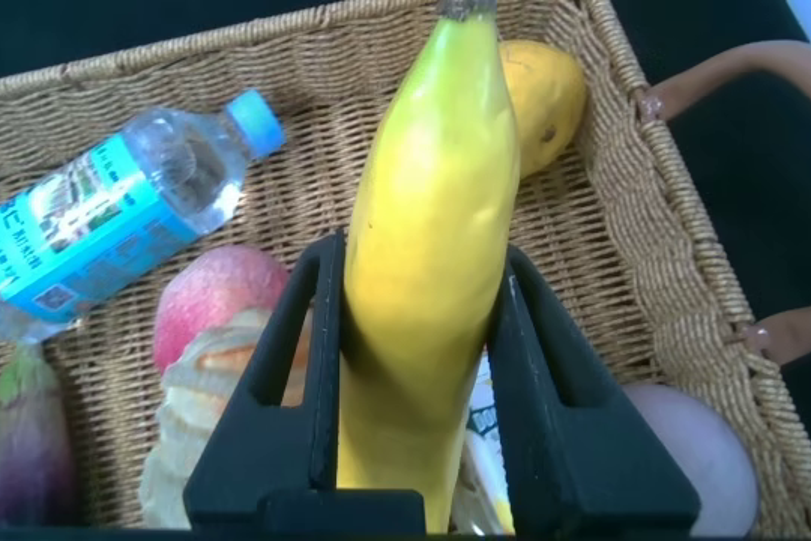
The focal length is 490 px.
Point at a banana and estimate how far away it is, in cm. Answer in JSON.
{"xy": [430, 226], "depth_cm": 9.3}
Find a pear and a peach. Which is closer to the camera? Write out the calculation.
Pear: pixel (545, 93), depth ≈ 22.3 cm
Peach: pixel (220, 301), depth ≈ 19.7 cm
Comparison: 19.7 < 22.3
Closer to the camera: peach
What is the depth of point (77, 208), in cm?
22.4
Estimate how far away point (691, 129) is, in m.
0.289
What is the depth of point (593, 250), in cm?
26.6
